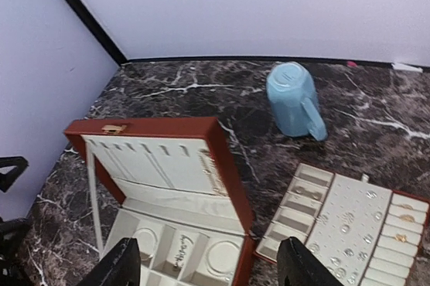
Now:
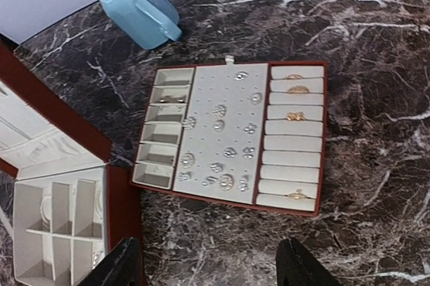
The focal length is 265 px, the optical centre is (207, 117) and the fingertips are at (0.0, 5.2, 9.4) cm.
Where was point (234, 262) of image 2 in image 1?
out of view
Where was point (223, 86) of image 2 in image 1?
[355, 198]
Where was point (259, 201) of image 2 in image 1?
out of view
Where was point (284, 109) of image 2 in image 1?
[394, 230]
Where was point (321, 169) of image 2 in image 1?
[406, 280]
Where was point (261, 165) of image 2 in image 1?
[367, 267]
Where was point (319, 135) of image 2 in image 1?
[412, 256]
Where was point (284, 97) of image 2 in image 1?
[397, 221]
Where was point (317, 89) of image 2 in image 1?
[420, 220]
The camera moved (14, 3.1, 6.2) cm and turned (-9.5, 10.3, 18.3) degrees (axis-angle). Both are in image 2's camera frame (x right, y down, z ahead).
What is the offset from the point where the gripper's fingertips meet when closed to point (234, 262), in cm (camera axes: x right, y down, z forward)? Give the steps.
Same point in image 1: out of view, so can't triangulate
Depth ≈ 24.5 cm
Right of the camera ≈ 2.8 cm
Down from the camera ≈ 15.0 cm
Offset = (right, down, depth) - fingertips = (2.8, 15.0, 24.5) - (0.0, 5.2, 9.4) = (2.8, 9.8, 15.1) cm
If I closed now, would that point be between the fingertips? no
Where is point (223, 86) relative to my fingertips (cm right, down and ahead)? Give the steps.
Same point in image 1: (355, 198)
Lens distortion: too large to triangulate
Depth ≈ 29.2 cm
Right of the camera = (x - centre x) × depth / focal length = (223 - 207) × 29.2 / 265 = 1.8 cm
Down from the camera = (y - centre y) × depth / focal length = (86 - 117) × 29.2 / 265 = -3.4 cm
Offset = (right, down, depth) - fingertips = (1.8, -3.4, 29.2) - (0.0, 5.2, 9.4) = (1.8, -8.6, 19.8) cm
If I closed now, would that point be between the fingertips? no
